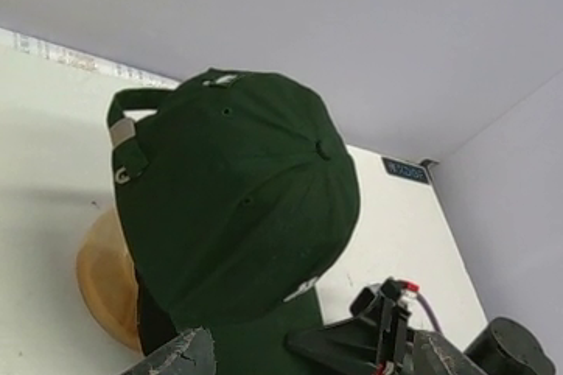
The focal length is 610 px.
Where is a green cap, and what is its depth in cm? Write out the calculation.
Pixel: (237, 187)
Edges: (132, 259), (358, 206)
Size in pixels = √((358 − 132)² + (259 − 206)²) = 232 px
Physical size ≈ 16.0 cm
Depth = focal length × physical size ÷ size in pixels = 610 × 16.0 ÷ 232 = 42.1 cm
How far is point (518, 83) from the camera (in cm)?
92.7
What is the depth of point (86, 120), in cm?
60.8
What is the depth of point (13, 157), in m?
0.536
